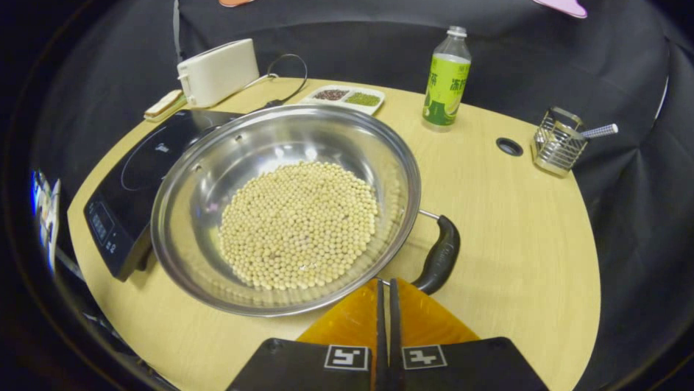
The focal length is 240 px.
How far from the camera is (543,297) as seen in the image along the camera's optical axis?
6.56 inches

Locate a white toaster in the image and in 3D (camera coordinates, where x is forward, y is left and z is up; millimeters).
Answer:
(219,71), at (455, 339, 346)

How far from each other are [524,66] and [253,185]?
67.9 centimetres

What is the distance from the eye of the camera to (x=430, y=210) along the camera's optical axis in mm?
270

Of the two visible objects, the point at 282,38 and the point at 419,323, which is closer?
the point at 419,323

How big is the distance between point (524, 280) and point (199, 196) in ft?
1.305

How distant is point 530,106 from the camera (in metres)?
0.460

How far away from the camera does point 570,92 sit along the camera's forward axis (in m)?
0.353

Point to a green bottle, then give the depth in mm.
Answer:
(446, 79), 302 mm

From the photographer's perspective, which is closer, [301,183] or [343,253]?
[343,253]

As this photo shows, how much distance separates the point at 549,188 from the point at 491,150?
126 millimetres

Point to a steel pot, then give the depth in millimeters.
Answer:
[205,177], 271 millimeters

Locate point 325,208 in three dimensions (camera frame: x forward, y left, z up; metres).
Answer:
(0.263, 0.024, -0.016)

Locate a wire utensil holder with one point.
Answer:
(558, 141)

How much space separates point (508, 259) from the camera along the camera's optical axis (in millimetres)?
210

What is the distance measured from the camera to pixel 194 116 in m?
0.377

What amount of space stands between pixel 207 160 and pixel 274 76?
19.81 inches

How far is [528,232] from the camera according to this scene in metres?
0.228

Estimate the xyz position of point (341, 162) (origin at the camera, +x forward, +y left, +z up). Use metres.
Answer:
(0.297, 0.007, 0.047)

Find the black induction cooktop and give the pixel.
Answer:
(123,189)

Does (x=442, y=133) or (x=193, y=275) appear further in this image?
(x=442, y=133)

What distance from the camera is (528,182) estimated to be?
28.5 centimetres
